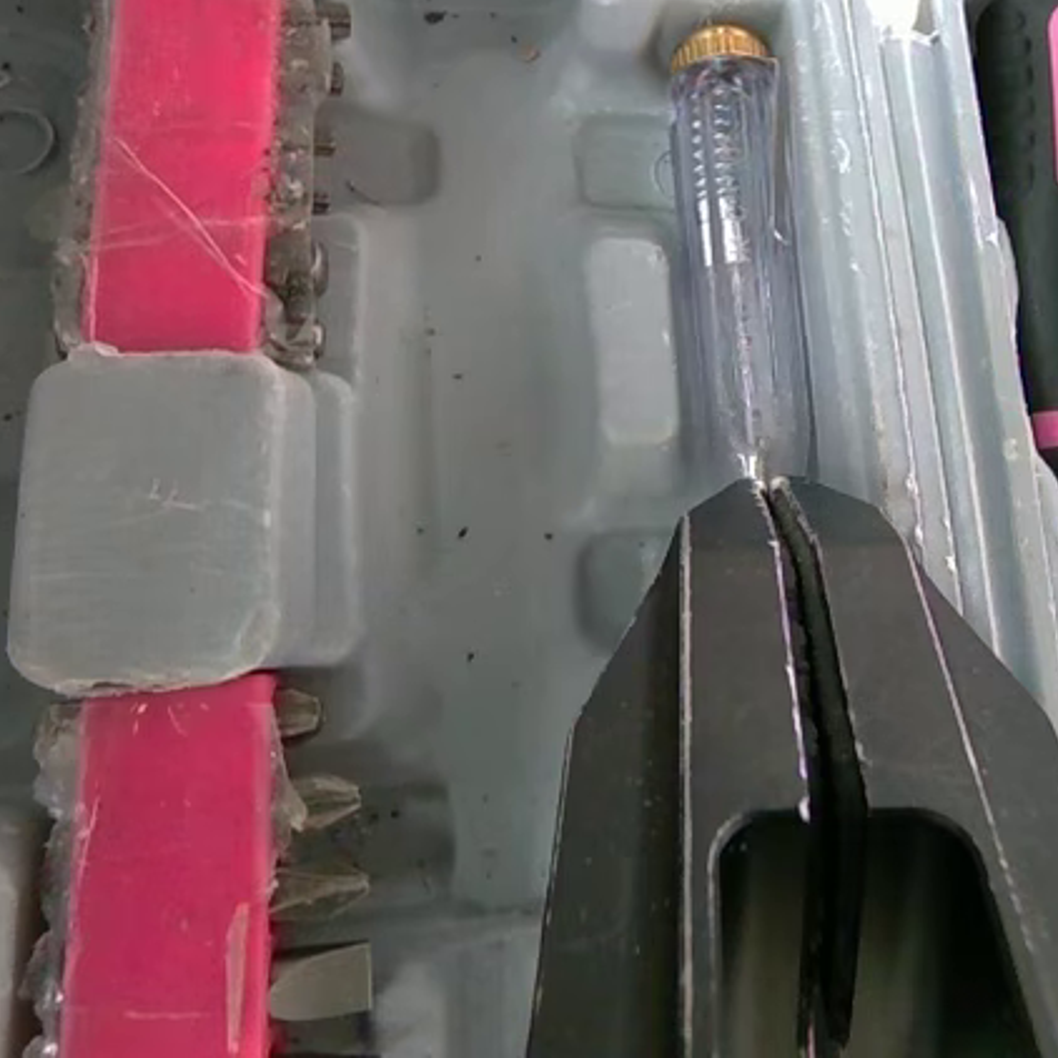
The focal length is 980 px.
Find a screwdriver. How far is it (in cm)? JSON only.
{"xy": [735, 279], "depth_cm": 11.0}
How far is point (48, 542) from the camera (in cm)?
8.7
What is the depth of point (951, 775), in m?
0.06
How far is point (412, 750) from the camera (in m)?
0.10
